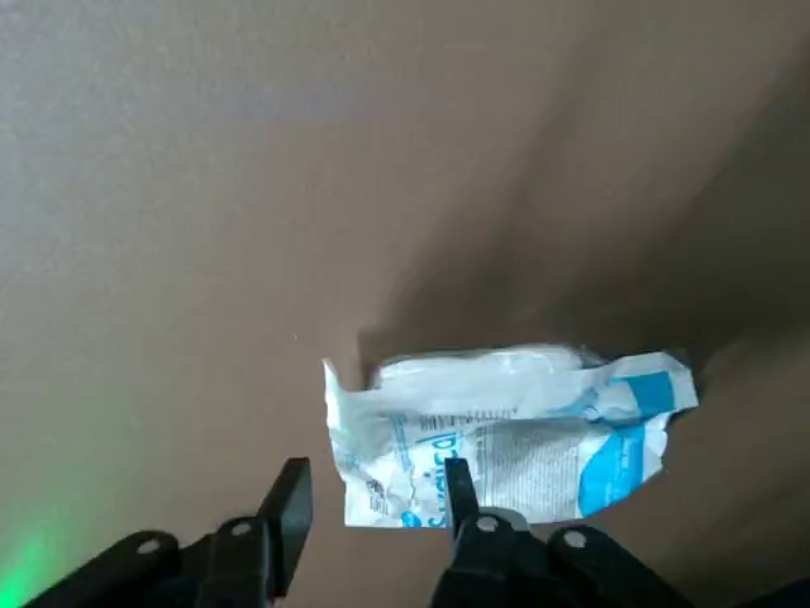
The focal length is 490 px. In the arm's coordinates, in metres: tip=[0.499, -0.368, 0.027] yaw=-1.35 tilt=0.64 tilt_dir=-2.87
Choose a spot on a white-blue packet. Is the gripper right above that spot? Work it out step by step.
White-blue packet: at (506, 436)
Spot straight below the gripper: (379, 454)
Offset right in the picture: about 0.041 m
Offset up in the picture: about 0.008 m
Picture right, in the arm's axes = (cos(yaw), sin(yaw)) = (cos(-1.35), sin(-1.35)) = (0.219, -0.976)
Picture up, in the arm's axes = (-sin(yaw), cos(yaw)) = (0.976, 0.219)
Move = offset right * picture right + offset up * picture up = 0.041 * (0.219, -0.976) + 0.008 * (0.976, 0.219) = (0.017, -0.038) m
Target = tip + move = (0.499, -0.368) + (0.017, -0.038) = (0.516, -0.406) m
Length of the move = sqrt(0.017^2 + (-0.038)^2) = 0.042 m
Lined up (within 0.02 m)? 0.042 >= 0.02, so no
